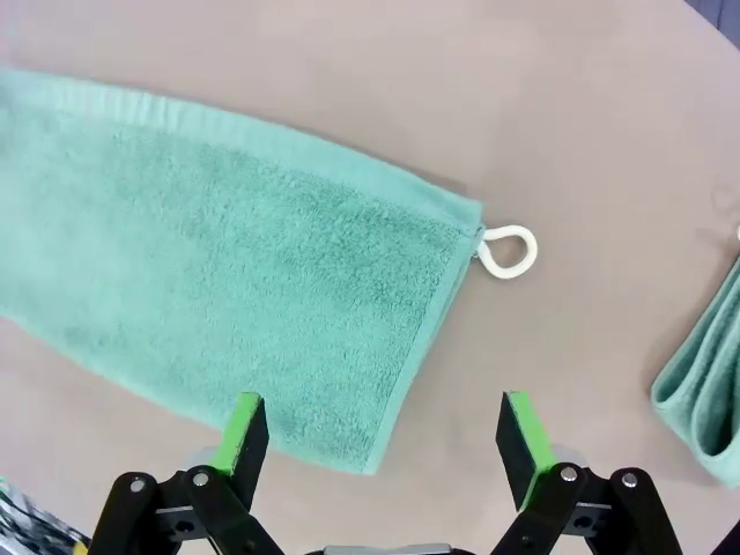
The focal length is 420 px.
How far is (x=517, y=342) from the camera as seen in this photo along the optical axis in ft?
0.729

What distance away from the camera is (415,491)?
0.254 meters

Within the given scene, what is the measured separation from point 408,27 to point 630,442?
11.59 inches

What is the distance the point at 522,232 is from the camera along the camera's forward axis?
0.671 ft

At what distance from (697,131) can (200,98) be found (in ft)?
0.937

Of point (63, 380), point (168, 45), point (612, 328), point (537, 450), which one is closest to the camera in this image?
point (537, 450)

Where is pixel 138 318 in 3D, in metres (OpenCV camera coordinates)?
(-0.142, 0.021, 0.228)

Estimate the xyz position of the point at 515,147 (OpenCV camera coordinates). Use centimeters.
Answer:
(7.2, -6.9, 19.5)

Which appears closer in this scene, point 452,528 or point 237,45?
point 237,45

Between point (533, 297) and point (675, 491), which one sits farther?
point (675, 491)

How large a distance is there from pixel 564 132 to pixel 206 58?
0.628ft

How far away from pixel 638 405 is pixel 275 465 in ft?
0.802

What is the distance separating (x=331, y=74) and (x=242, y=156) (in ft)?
0.200

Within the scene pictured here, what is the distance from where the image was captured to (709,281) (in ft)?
0.681

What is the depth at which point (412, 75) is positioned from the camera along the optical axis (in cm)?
18.7

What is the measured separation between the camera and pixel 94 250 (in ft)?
0.714

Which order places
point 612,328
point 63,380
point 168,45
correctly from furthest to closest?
point 63,380
point 612,328
point 168,45

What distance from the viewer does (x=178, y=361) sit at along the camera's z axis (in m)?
0.233

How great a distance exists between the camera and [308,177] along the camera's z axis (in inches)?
7.96

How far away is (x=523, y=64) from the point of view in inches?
7.20

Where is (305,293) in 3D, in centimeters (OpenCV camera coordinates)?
(-3.4, 0.4, 21.7)

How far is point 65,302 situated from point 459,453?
27.7 centimetres
